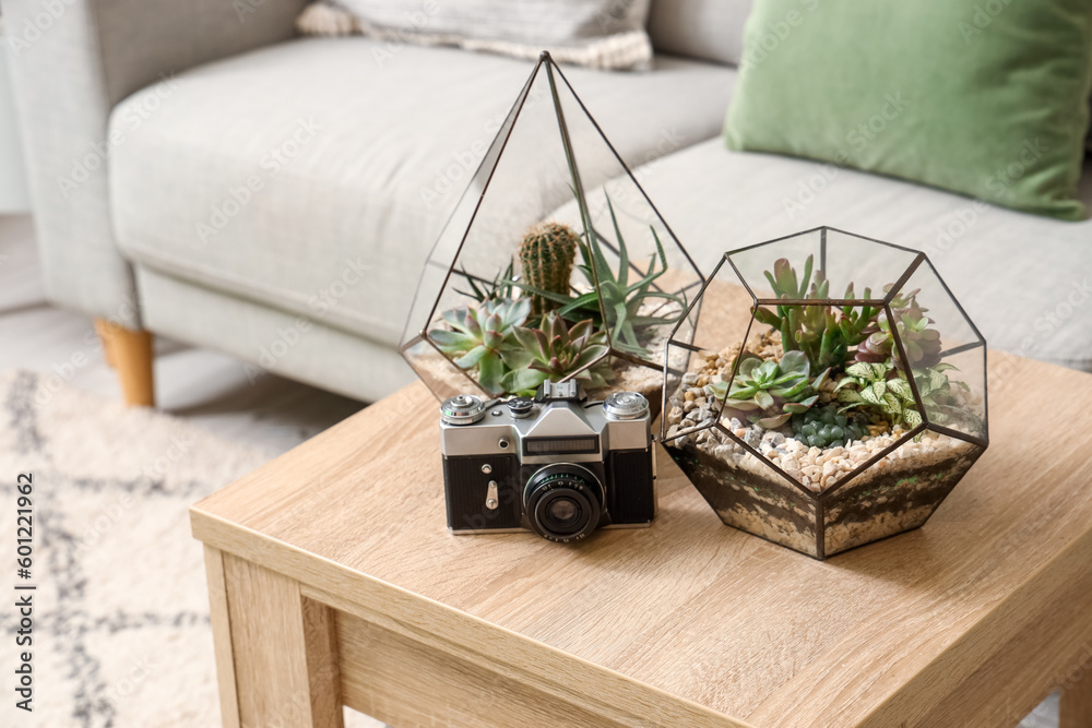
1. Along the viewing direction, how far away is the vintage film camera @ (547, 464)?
approx. 1.078 m
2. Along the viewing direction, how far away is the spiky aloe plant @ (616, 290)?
approx. 1.181 m
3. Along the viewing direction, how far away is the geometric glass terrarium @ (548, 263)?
approx. 1.174 m
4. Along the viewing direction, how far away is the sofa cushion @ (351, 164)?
approx. 1.759 m
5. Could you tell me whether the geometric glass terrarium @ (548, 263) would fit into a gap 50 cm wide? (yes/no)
yes
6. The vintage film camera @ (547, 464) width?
approx. 0.134 m
